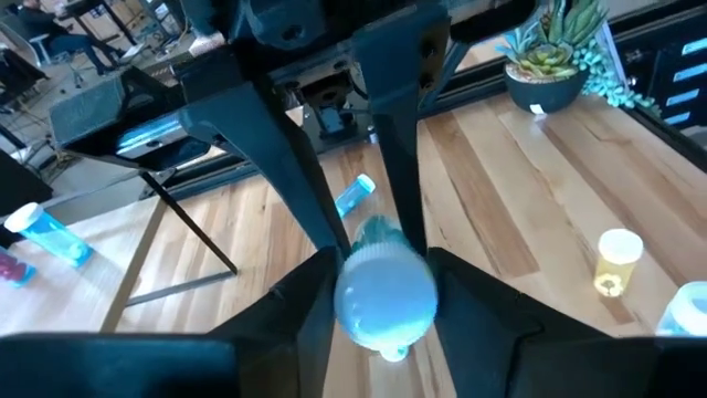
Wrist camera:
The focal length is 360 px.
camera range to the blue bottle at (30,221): 28.8 centimeters.
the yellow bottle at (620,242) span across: 2.6 centimeters.
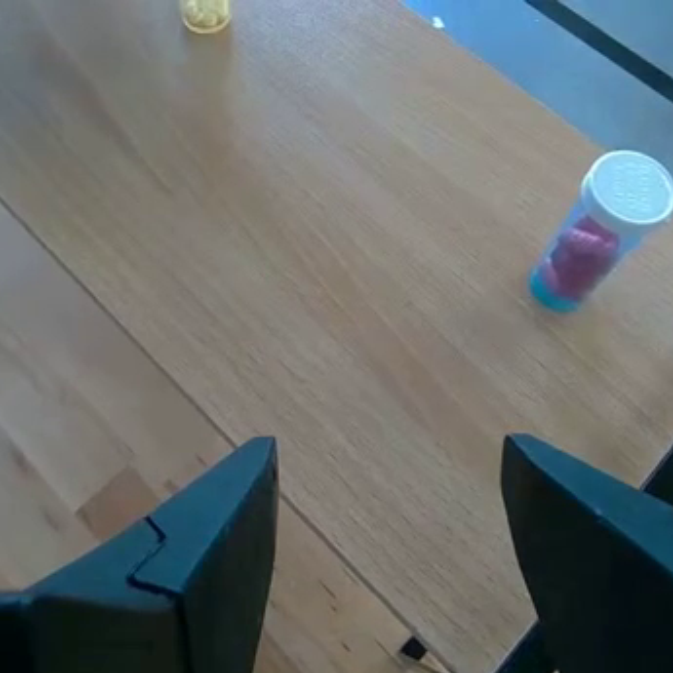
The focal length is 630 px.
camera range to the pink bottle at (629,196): 18.5 centimeters.
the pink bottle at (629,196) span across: 2.3 centimeters.
